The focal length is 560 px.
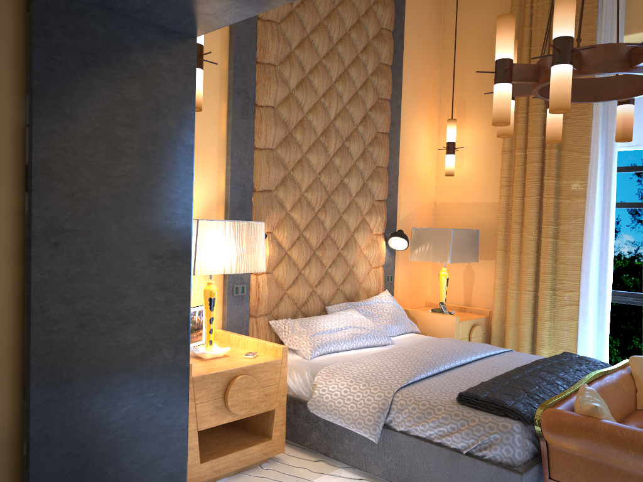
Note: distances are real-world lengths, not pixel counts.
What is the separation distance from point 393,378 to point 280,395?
2.19 ft

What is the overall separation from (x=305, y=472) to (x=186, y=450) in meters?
1.20

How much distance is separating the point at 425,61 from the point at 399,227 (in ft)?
5.37

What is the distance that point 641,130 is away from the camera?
4.53m

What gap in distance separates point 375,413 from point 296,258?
149 cm

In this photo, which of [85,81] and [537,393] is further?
[537,393]

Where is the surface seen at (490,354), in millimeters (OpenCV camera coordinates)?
(1184, 715, 3895)

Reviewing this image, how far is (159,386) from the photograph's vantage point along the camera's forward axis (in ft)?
6.77

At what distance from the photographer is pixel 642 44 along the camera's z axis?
2.30 metres

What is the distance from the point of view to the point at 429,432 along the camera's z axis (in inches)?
111

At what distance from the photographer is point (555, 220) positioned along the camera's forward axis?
15.3 ft

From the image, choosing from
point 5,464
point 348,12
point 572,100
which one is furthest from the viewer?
point 348,12

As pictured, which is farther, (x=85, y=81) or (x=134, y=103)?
(x=134, y=103)

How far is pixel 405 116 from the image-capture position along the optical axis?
5185 millimetres

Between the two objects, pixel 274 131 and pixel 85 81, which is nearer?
pixel 85 81

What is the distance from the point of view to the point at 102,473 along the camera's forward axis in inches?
75.7

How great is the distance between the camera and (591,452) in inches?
94.8

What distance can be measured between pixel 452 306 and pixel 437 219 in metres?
0.89

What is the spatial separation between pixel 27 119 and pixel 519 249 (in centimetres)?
409

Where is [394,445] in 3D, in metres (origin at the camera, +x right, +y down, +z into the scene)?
(0.39, 1.03, 2.97)

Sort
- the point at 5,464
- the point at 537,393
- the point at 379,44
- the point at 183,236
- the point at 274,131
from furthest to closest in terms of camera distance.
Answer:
the point at 379,44
the point at 274,131
the point at 537,393
the point at 183,236
the point at 5,464

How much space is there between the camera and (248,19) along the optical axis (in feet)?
12.3

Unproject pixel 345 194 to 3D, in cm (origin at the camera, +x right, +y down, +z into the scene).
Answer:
(19, -47, 449)
